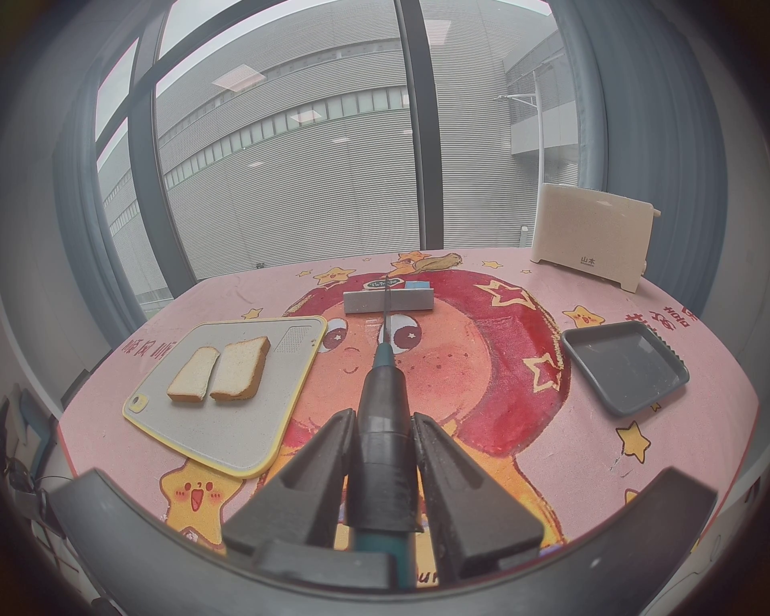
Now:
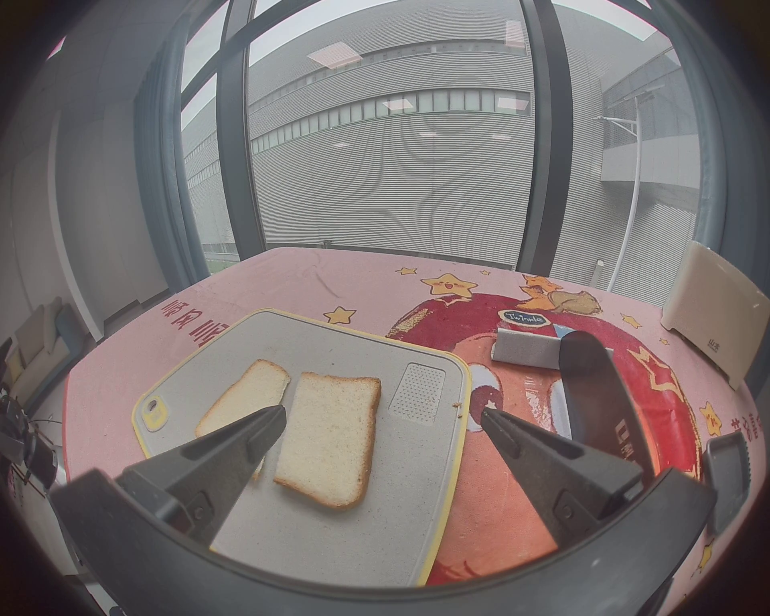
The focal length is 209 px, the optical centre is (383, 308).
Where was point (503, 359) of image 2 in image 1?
[352, 311]
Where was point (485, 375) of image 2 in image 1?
[339, 322]
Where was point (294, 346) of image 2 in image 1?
[222, 337]
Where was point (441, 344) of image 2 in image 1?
[315, 313]
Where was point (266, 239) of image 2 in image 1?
[196, 275]
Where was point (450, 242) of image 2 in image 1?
[359, 240]
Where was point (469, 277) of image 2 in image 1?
[351, 266]
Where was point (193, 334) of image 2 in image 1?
[153, 355]
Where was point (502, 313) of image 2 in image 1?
[366, 284]
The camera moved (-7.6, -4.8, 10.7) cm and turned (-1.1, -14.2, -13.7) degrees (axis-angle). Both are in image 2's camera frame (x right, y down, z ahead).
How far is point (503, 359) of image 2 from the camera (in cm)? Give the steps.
Same point in image 1: (352, 311)
Lens distortion: too large to triangulate
Estimated depth ≈ 16.4 cm
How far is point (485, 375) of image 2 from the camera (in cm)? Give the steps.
Same point in image 1: (339, 322)
Lens distortion: too large to triangulate
Estimated depth ≈ 15.6 cm
